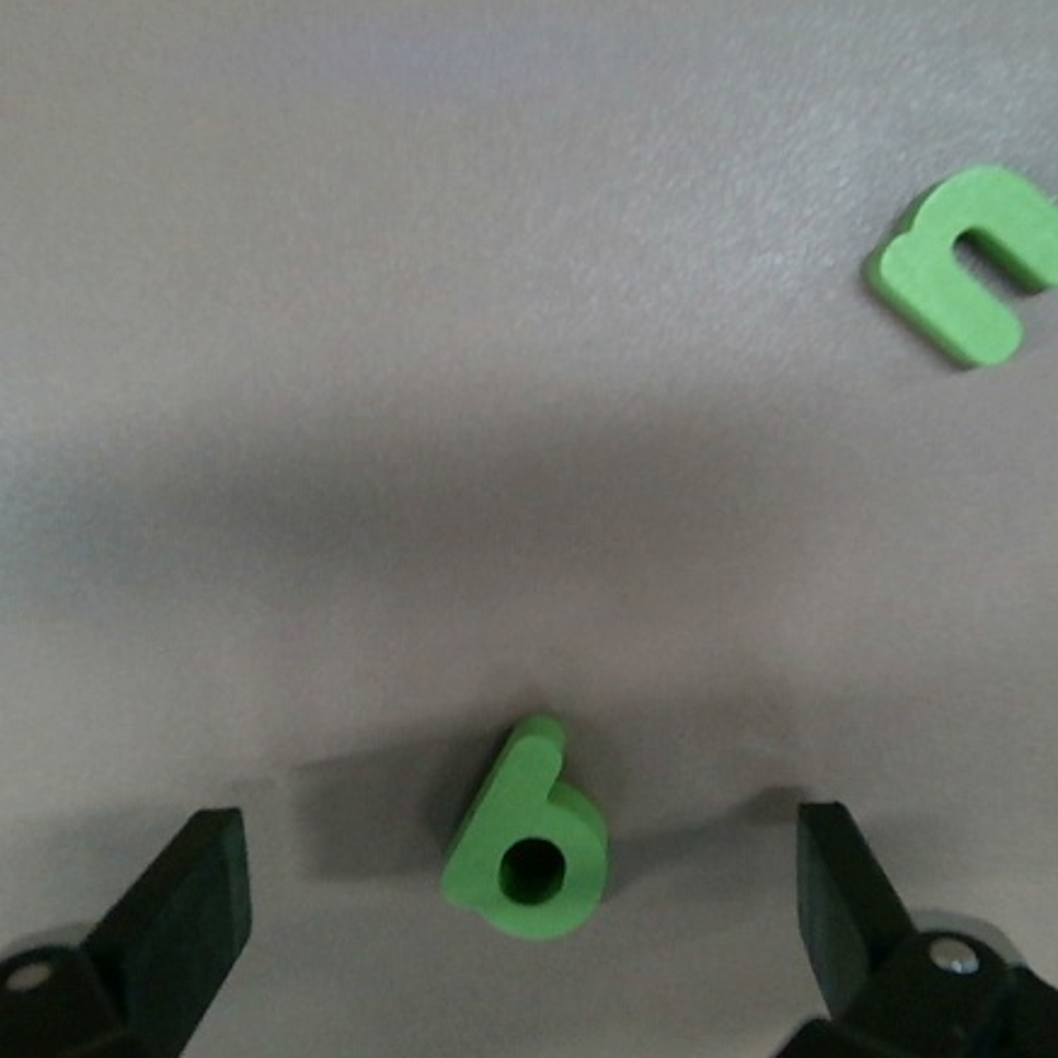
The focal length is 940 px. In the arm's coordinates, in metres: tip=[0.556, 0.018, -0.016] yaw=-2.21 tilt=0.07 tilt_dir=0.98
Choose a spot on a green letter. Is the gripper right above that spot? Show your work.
Green letter: pixel (524, 838)
Going straight down, the gripper lands at: (524, 821)
Gap right in the picture ≈ 0.002 m
Gap up in the picture ≈ 0.001 m
Picture right, in the arm's axes = (cos(yaw), sin(yaw)) = (cos(-2.21), sin(-2.21)) = (-0.597, -0.803)
Picture up, in the arm's axes = (-sin(yaw), cos(yaw)) = (0.803, -0.597)
Move = gap right × picture right + gap up × picture up = 0.002 × (-0.597, -0.803) + 0.001 × (0.803, -0.597) = (0.000, -0.002) m
Goal = tip + move = (0.556, 0.018) + (0.000, -0.002) = (0.556, 0.016) m
Length of the move = √(0.000² + (-0.002)²) = 0.002 m
Lined up (within 0.02 m)? 0.002 < 0.02, so yes
